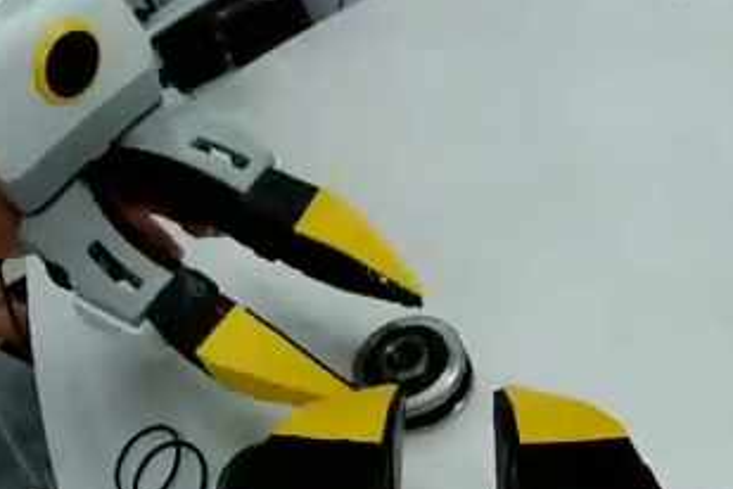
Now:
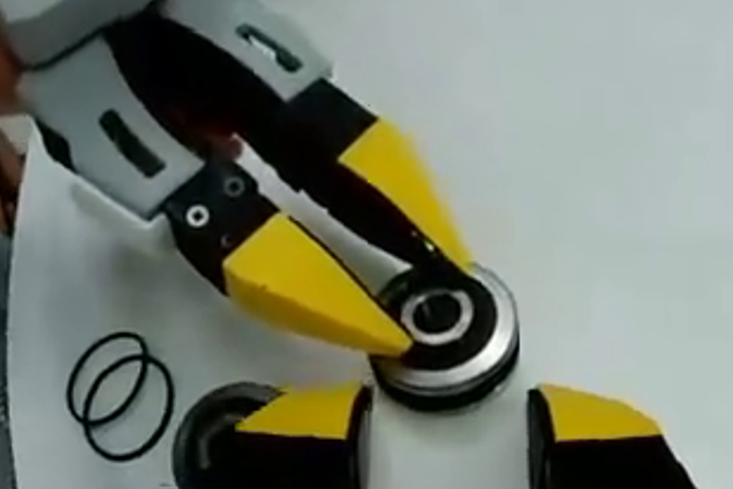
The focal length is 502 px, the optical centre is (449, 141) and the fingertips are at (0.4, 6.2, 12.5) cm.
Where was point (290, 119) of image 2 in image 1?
[250, 206]
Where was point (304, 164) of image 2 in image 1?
[271, 239]
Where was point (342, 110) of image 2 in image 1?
[290, 189]
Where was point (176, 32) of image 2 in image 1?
[141, 156]
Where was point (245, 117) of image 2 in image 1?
[214, 212]
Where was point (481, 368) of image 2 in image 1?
[438, 392]
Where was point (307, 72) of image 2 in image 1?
[255, 165]
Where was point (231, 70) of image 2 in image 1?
[193, 177]
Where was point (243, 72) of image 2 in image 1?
[203, 177]
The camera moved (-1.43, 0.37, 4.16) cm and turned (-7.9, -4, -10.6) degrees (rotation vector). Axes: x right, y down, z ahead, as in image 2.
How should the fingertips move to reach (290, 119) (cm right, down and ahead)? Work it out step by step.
Match in image 1: (250, 206)
Lens distortion: too large to triangulate
Depth ≈ 13.3 cm
Right of the camera ≈ -4.4 cm
Down from the camera ≈ -0.6 cm
From the fingertips = (right, down, depth) − fingertips = (-4.4, -0.6, 13.3) − (0.4, 6.2, 12.5) = (-4.8, -6.8, 0.8) cm
Would closing now pinch that exact spot? no
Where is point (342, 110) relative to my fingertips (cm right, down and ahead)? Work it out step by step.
Match in image 1: (290, 189)
Lens distortion: too large to triangulate
Depth ≈ 13.9 cm
Right of the camera = (x − centre x) × depth / focal length = (342 − 449) × 13.9 / 502 = -3.0 cm
Down from the camera = (y − centre y) × depth / focal length = (110 − 141) × 13.9 / 502 = -0.9 cm
From the fingertips = (right, down, depth) − fingertips = (-3.0, -0.9, 13.9) − (0.4, 6.2, 12.5) = (-3.4, -7.1, 1.4) cm
Would closing now pinch that exact spot? no
